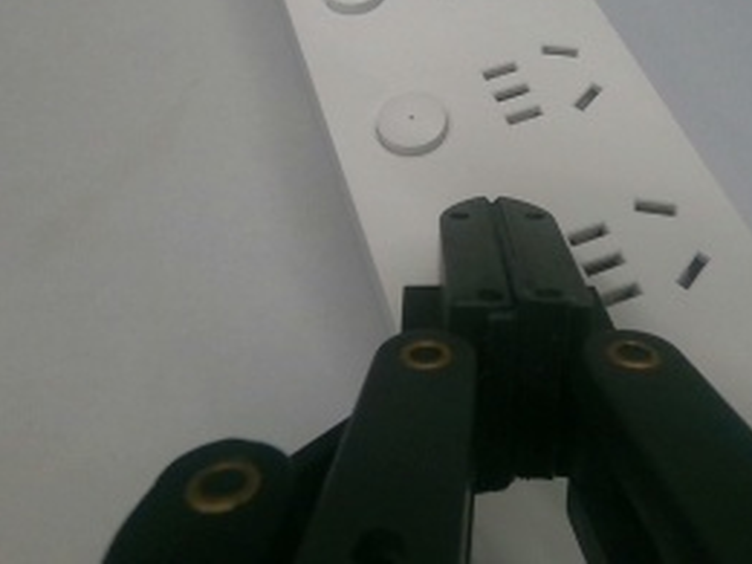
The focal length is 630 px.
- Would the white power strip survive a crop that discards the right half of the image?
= no
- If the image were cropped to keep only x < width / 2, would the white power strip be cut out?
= yes
